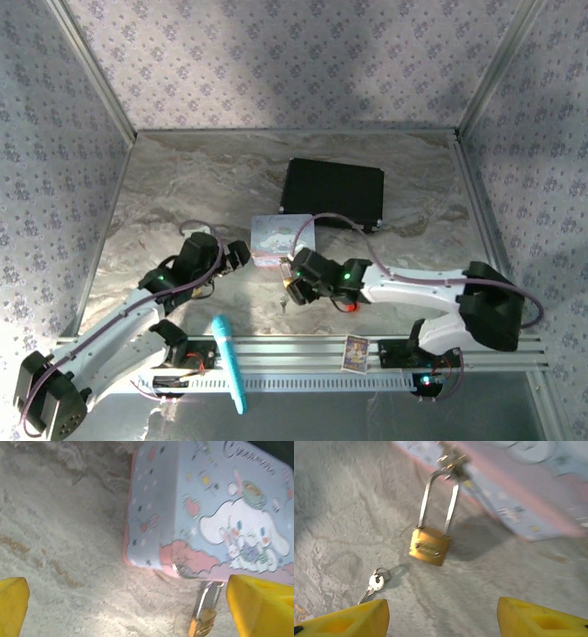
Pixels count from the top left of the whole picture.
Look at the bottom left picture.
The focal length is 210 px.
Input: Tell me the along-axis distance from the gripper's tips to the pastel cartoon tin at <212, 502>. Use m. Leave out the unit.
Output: 0.083
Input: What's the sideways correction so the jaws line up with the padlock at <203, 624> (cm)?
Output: right by 7.9
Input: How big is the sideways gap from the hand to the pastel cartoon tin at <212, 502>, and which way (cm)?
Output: right by 6.8
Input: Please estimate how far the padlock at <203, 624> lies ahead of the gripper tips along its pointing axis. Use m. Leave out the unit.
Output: 0.074
